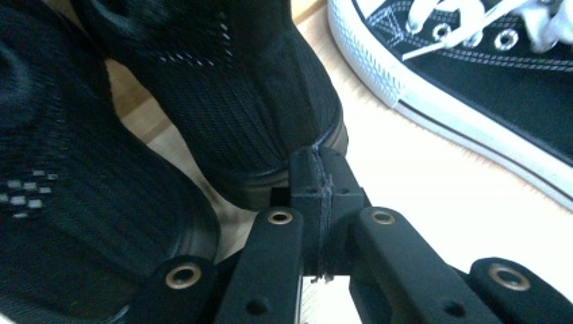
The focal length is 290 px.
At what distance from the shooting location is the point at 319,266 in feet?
0.280

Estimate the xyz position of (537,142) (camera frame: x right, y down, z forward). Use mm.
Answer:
(127, -10, 147)

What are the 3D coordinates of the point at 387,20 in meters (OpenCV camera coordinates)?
(0.061, -0.086, 0.176)

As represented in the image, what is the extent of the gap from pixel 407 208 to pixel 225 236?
108 mm

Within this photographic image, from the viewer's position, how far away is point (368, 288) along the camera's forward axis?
73 millimetres

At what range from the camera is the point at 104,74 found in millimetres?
205

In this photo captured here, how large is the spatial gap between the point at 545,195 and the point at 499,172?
1.06 inches

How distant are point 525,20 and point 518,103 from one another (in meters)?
0.040

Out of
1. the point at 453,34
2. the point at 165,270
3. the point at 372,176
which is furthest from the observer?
the point at 372,176

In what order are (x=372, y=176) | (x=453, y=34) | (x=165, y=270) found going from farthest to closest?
1. (x=372, y=176)
2. (x=453, y=34)
3. (x=165, y=270)

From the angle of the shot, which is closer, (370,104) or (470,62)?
(470,62)

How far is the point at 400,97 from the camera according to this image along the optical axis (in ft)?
0.599

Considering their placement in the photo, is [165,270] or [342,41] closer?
[165,270]

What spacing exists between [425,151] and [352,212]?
127mm

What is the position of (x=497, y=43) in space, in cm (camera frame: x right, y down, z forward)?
(11.0, -6.2, 15.2)

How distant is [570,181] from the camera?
0.148 m

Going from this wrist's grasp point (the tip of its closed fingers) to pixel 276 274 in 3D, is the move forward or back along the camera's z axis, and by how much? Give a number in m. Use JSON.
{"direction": "back", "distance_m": 0.058}

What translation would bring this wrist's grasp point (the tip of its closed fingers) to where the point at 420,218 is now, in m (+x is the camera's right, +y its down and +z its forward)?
(0.069, 0.025, 0.057)

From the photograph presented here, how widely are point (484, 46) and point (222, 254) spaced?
0.599 feet

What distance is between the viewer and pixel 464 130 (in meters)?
0.171

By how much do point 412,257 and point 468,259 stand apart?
13.1 centimetres

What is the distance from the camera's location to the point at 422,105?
176mm

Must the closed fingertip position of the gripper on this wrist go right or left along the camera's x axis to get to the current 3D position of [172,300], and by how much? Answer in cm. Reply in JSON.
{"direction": "left", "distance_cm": 3.0}

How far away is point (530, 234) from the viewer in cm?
16.5

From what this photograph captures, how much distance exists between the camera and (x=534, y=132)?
14.7 centimetres

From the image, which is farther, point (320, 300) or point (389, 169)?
point (389, 169)

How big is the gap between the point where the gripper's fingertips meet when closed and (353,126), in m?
0.093
